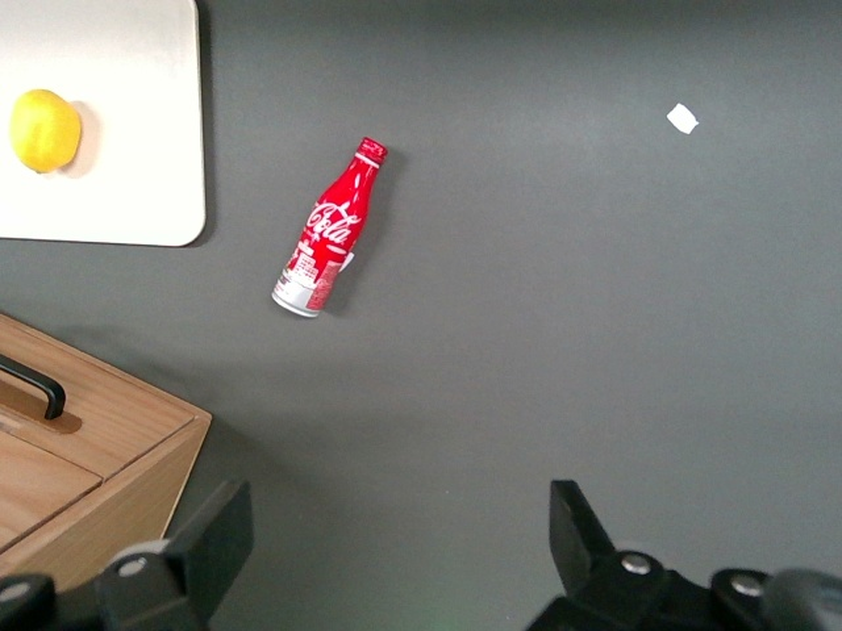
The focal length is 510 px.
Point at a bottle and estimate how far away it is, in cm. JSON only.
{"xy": [328, 233], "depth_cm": 49.1}
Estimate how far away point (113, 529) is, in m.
0.468
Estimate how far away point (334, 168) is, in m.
0.528
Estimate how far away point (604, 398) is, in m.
0.557
